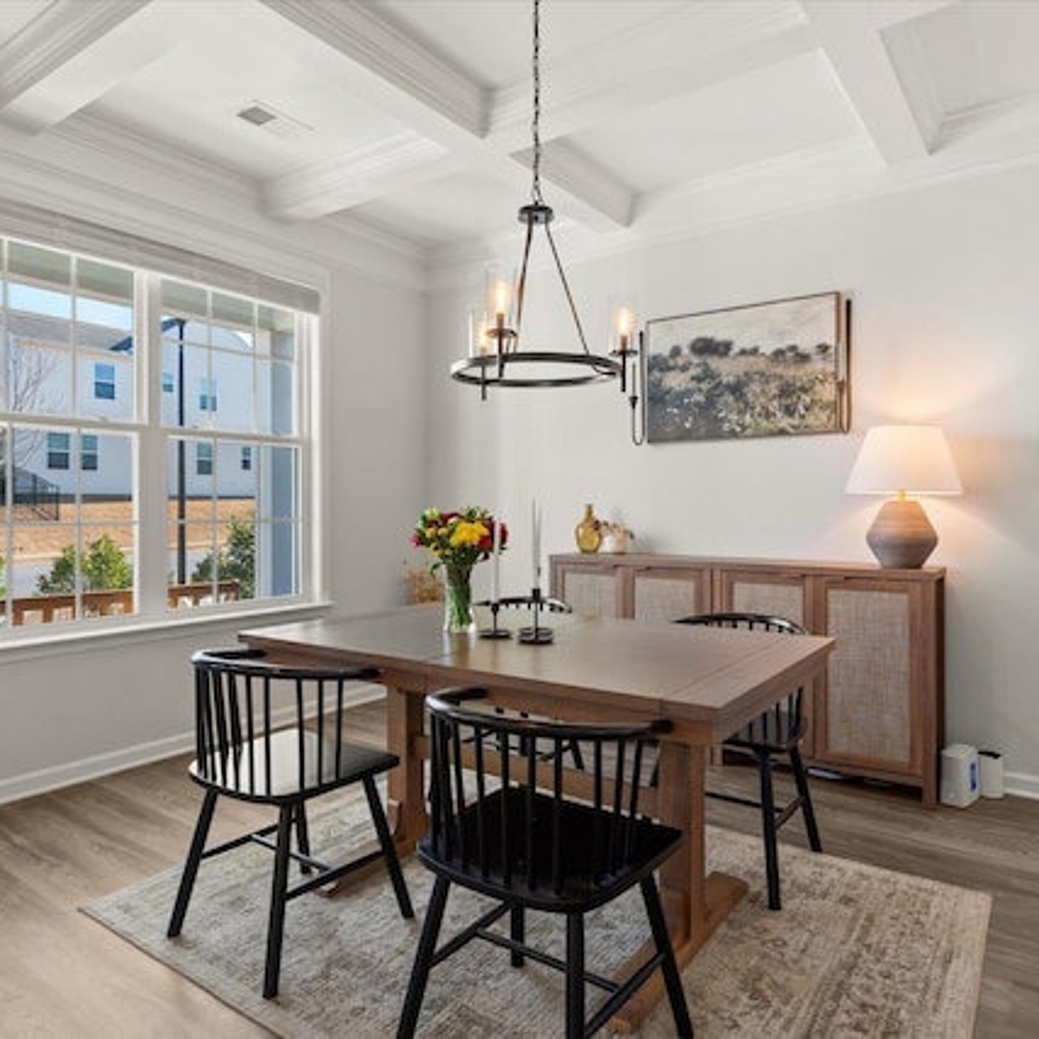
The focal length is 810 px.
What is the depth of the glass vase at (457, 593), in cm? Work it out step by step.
Endpoints: (456, 563), (457, 632)
Physical span ≈ 23.5 cm
Span in pixels = √((457 − 456)² + (632 − 563)²) = 69 px
Distance = focal length × physical span / span in pixels = 810 × 23.5 / 69 = 275.9 cm
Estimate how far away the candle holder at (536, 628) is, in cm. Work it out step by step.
Endpoints: (535, 586), (535, 645)
Physical span ≈ 19.2 cm
Span in pixels = 645 − 586 = 59 px
Distance = focal length × physical span / span in pixels = 810 × 19.2 / 59 = 263.6 cm
